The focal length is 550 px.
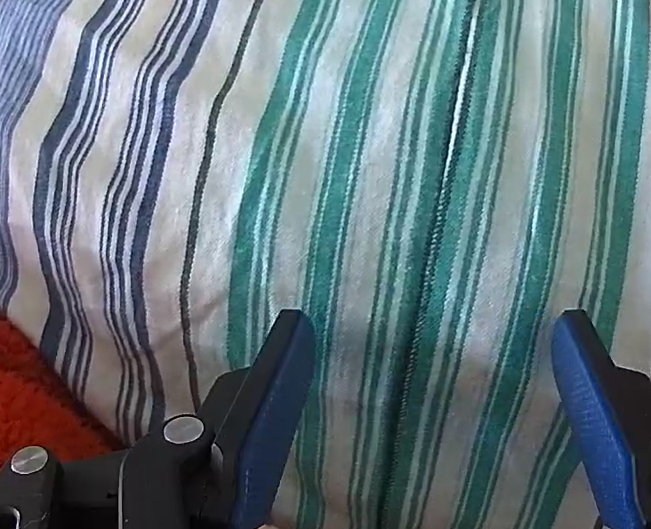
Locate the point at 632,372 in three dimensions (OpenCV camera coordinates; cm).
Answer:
(5.4, 2.1, 8.8)

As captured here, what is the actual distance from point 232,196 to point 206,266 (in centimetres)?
1.9

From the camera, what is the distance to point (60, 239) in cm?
15.4

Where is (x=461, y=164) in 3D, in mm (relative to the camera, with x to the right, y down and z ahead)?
(31, -23, 124)

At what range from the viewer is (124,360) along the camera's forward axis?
15.9cm

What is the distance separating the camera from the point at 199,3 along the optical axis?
0.150 m

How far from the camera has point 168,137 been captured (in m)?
0.144

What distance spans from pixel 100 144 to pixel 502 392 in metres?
0.127

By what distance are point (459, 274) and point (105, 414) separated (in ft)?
0.407

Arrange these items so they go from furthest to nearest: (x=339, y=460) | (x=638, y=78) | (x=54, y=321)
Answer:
(x=54, y=321) > (x=339, y=460) > (x=638, y=78)

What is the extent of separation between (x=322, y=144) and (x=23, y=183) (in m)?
0.100

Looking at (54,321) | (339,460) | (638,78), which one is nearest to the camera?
(638,78)

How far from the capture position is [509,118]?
0.122 meters

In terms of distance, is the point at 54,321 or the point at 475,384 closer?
the point at 475,384

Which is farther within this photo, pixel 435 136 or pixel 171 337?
pixel 171 337

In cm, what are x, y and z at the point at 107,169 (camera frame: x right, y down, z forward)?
(-6.4, -2.5, 14.9)

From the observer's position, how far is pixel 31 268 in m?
0.161

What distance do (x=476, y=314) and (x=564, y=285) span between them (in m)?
0.021

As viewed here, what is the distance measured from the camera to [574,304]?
4.54 inches

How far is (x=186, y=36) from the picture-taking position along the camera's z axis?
14.8 cm

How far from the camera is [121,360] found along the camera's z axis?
160 millimetres

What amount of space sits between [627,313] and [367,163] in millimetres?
71

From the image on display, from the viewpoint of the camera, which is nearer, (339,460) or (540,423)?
(540,423)
